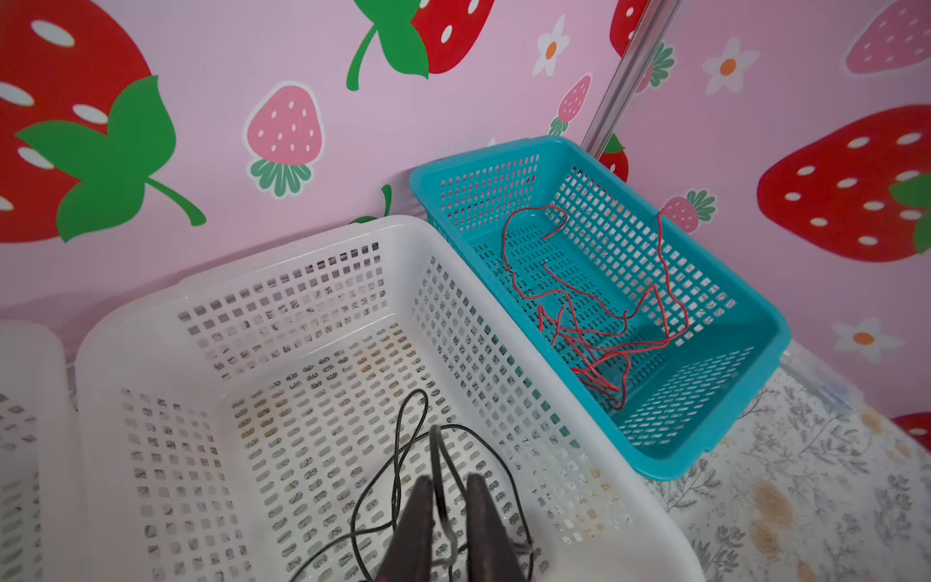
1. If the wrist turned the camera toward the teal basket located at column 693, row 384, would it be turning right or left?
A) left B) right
B
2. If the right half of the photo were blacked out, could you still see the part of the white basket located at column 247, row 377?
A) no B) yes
B
